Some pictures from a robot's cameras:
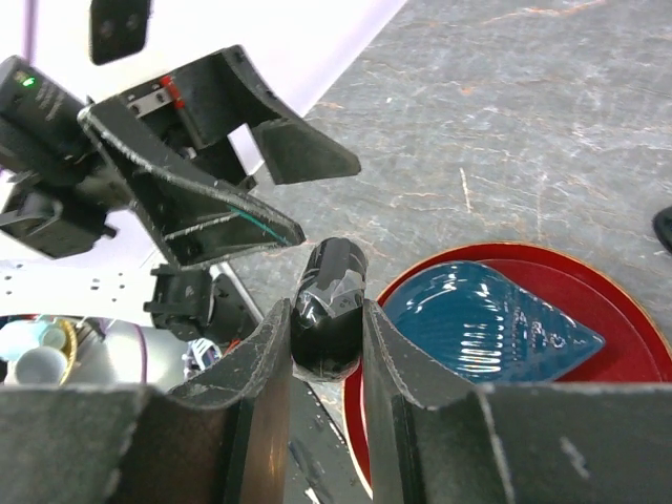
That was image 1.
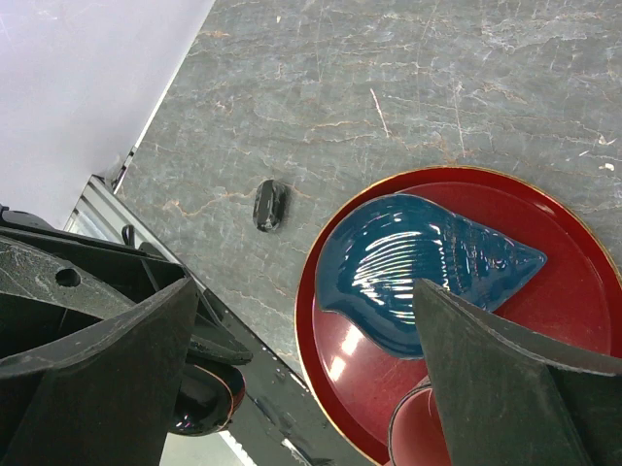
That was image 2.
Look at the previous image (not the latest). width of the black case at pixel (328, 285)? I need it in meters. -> 0.022 m
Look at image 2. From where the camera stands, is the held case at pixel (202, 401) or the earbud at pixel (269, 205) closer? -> The held case
